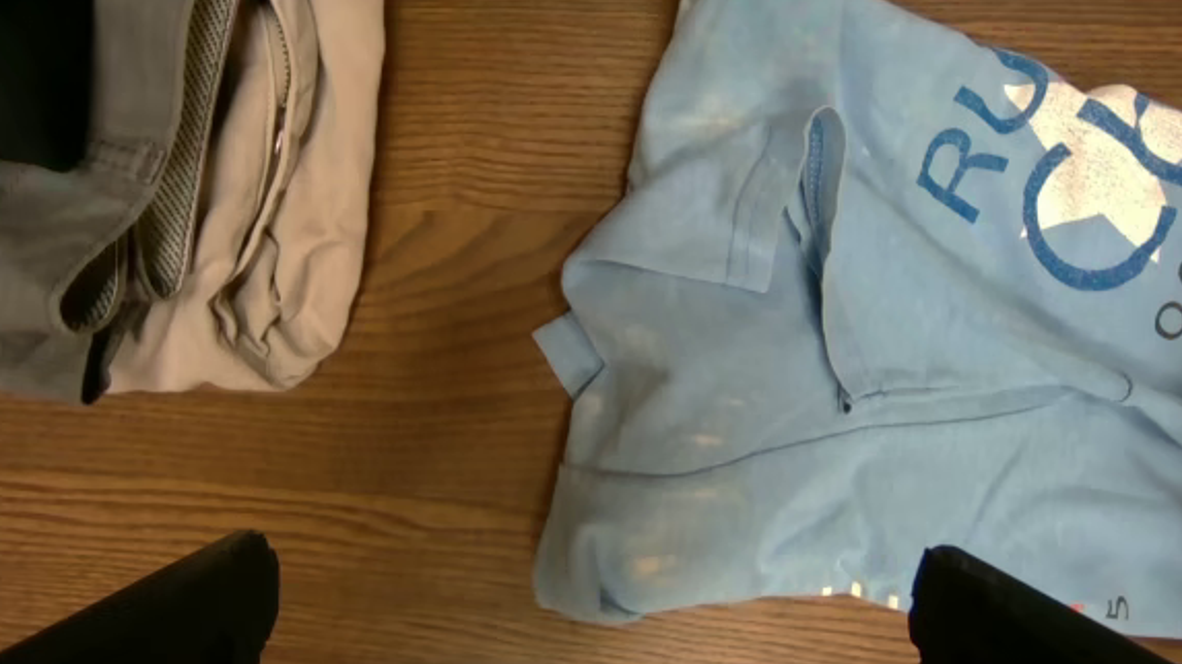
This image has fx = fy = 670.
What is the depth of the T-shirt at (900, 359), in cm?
25.6
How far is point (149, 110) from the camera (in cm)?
19.3
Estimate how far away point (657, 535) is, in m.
0.26
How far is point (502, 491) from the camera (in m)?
0.28
